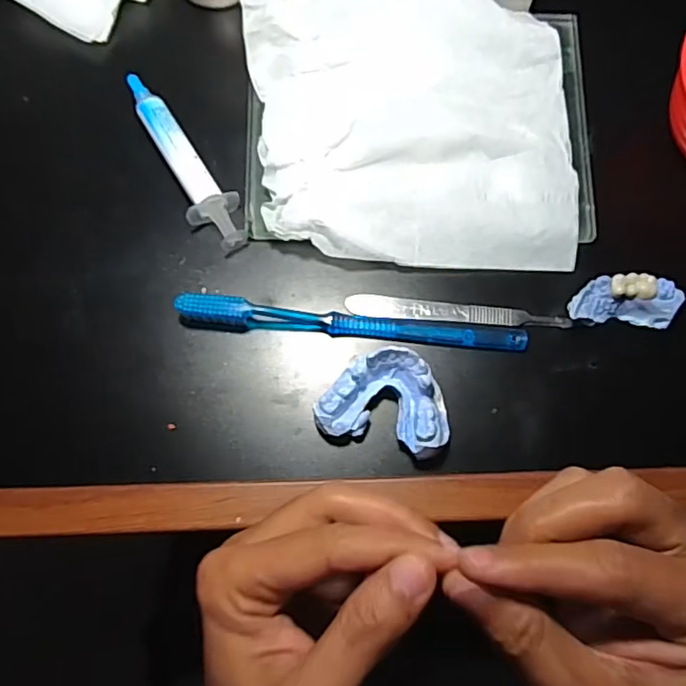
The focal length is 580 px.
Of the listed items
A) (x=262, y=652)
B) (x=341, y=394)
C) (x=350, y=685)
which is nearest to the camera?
(x=350, y=685)

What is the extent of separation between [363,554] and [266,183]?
21.8 cm

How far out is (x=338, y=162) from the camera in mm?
332

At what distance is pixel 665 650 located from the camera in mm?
170

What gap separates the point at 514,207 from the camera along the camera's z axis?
13.05 inches

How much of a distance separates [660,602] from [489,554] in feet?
0.179

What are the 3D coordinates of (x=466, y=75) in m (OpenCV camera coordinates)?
(0.073, -0.154, 0.351)

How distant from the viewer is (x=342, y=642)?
175mm

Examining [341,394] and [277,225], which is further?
[277,225]

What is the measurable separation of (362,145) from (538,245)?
113mm

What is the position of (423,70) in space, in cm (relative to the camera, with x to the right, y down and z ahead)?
(4.8, -15.7, 35.2)

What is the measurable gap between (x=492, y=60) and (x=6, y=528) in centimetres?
36.5

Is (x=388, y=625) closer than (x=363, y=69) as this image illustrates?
Yes

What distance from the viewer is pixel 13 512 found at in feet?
0.962

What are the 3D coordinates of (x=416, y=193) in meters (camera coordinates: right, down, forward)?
(0.042, -0.083, 0.333)

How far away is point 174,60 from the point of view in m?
0.381

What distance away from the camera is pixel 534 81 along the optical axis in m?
0.349

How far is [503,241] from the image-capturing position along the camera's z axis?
0.330 metres

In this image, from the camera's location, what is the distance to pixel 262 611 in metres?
0.200

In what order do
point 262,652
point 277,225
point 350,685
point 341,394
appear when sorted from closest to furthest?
point 350,685 < point 262,652 < point 341,394 < point 277,225

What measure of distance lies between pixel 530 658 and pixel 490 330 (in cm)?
18.7

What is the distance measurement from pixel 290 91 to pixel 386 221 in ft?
0.307

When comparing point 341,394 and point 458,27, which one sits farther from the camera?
point 458,27
